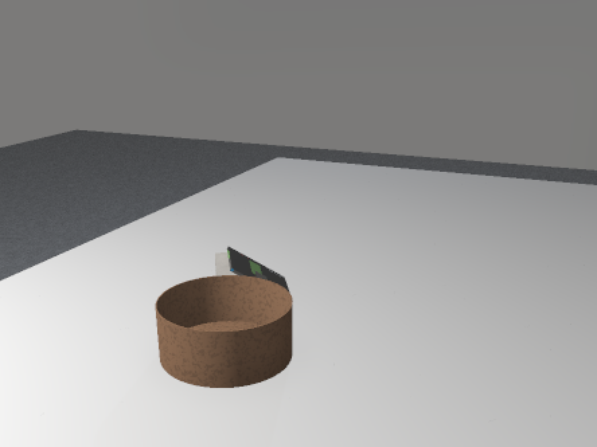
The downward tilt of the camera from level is 18 deg.
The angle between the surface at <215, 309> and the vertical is 1 deg.
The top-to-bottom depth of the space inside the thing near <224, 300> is 7 centimeters.
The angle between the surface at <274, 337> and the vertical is 1 deg.
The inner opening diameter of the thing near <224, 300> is 17 centimeters.
